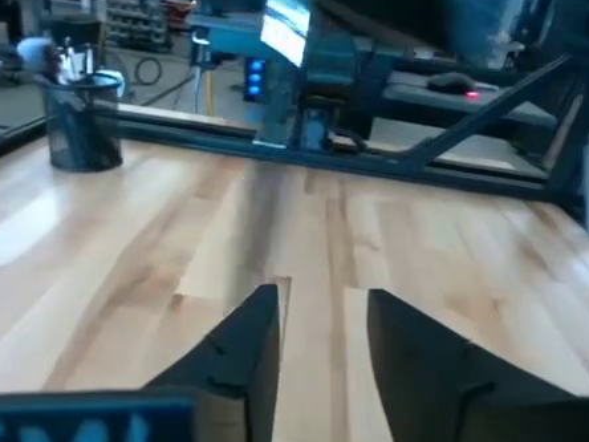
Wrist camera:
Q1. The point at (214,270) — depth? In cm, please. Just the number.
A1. 35.5

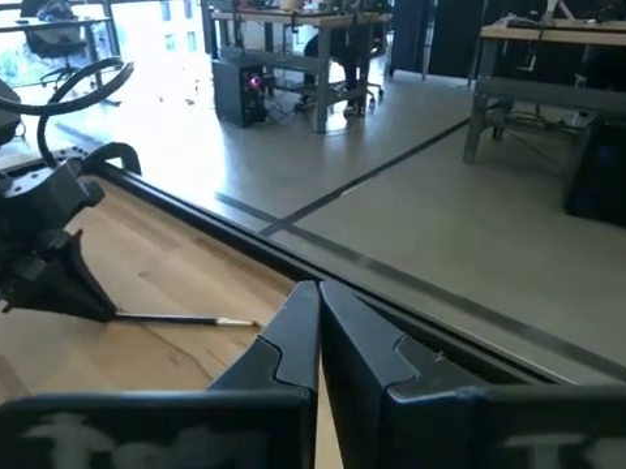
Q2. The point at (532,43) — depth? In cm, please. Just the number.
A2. 239.5

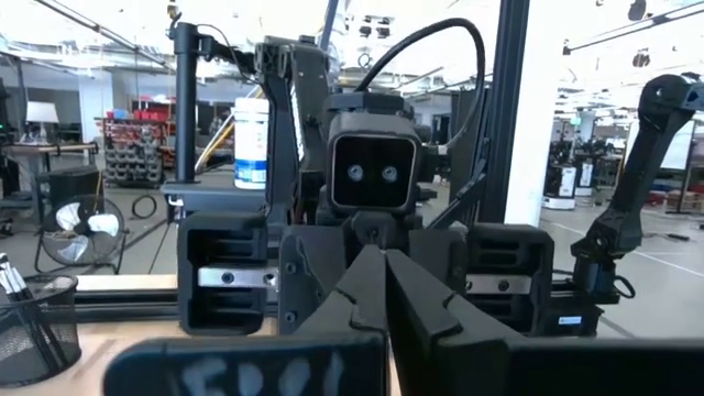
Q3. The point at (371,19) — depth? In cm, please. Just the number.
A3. 444.6

